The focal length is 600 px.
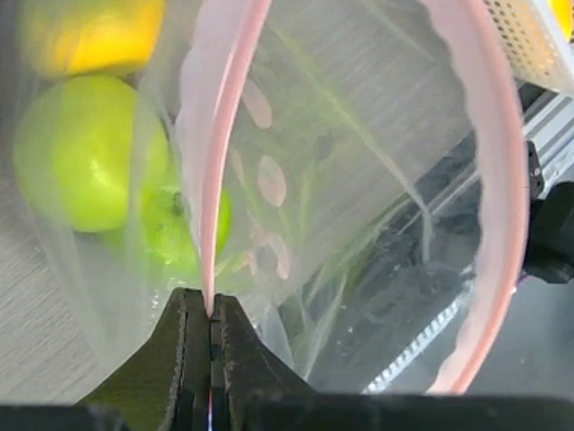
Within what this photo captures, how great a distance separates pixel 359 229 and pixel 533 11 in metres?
0.223

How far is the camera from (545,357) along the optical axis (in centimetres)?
79.5

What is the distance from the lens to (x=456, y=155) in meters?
0.606

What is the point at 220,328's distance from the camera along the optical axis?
0.376ft

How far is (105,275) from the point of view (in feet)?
1.377

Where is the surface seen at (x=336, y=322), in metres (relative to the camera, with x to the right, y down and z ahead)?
(0.045, 0.100, 0.564)

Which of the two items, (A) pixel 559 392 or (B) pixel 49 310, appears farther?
(A) pixel 559 392

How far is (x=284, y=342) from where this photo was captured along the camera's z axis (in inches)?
20.89

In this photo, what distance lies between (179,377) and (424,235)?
53.9 cm

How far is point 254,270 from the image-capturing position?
0.490m

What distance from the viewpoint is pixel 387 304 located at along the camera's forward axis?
598mm

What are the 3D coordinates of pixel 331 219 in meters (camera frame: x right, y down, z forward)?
(0.038, 0.004, 0.534)

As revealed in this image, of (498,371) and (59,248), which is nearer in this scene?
(59,248)

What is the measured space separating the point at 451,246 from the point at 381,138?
15.4cm

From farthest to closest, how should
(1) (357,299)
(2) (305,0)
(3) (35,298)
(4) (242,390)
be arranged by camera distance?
1. (1) (357,299)
2. (2) (305,0)
3. (3) (35,298)
4. (4) (242,390)

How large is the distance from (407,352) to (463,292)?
91 millimetres

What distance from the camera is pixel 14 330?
38.9 centimetres

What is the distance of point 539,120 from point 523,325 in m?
0.246

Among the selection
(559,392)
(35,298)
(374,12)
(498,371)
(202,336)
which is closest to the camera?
(202,336)

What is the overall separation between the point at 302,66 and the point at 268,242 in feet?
0.474

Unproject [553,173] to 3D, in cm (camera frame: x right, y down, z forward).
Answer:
(30.0, -4.7, 71.3)

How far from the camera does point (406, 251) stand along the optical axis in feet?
1.953
